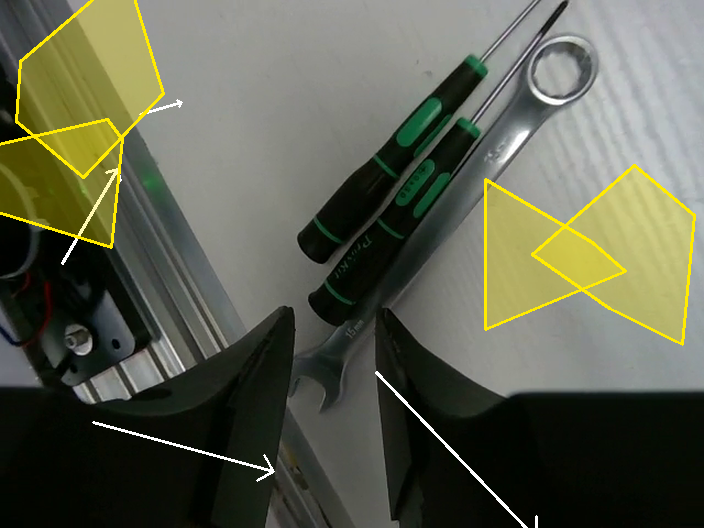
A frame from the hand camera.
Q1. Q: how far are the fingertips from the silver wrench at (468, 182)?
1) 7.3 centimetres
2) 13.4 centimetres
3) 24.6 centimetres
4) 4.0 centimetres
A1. 1

